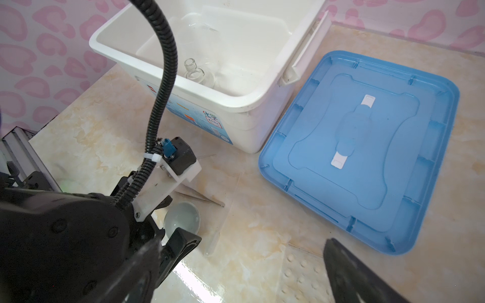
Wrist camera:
In the camera image, does the blue lid fail to be on the gripper's right?
Answer:
No
To move the blue lid farther from the middle of the picture, which way would it have to go, left or right?
Answer:
Right
